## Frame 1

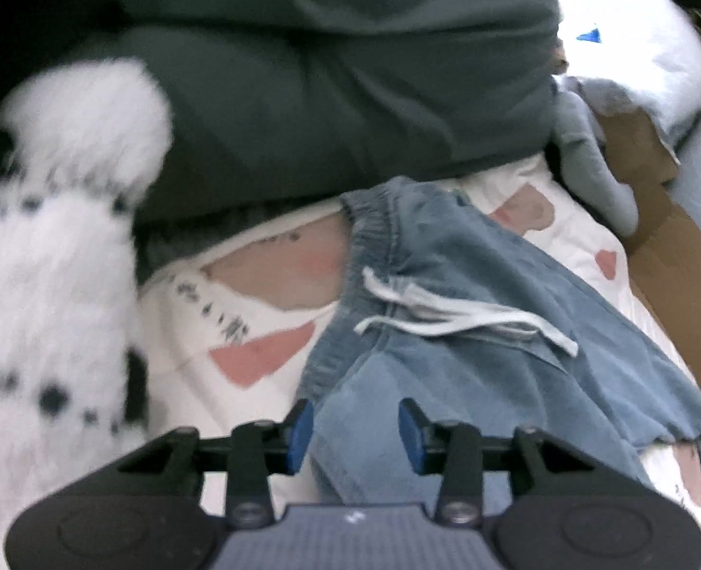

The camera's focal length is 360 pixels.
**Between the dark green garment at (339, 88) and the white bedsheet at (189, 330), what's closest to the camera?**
The white bedsheet

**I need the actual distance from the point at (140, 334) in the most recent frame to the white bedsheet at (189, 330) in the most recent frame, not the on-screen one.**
0.084 metres

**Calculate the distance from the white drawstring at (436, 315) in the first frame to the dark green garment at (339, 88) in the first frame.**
0.247 metres

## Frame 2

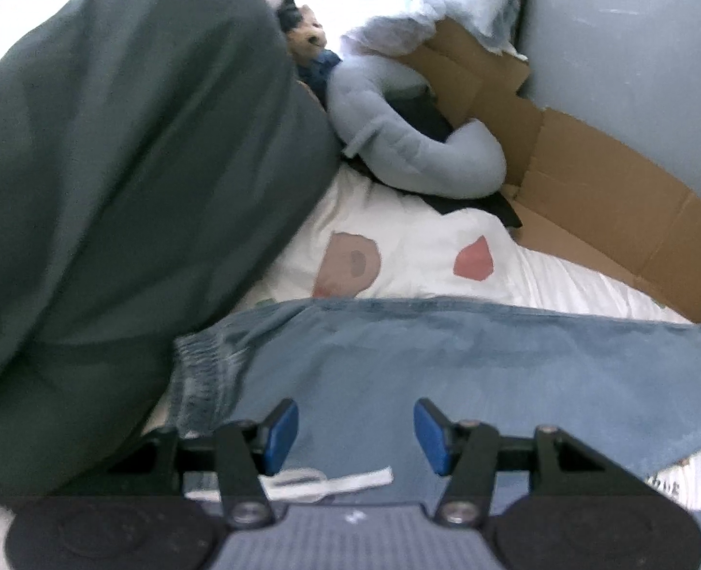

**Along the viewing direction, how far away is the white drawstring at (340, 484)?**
0.287 metres

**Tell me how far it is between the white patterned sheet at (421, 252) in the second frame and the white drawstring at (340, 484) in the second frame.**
0.289 metres

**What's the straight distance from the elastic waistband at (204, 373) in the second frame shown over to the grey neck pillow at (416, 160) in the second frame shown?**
0.363 metres

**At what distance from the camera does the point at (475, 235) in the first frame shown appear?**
0.335 metres

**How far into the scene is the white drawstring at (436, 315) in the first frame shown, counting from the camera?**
0.310 metres

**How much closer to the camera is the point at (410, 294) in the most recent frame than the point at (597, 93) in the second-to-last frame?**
0.108 metres

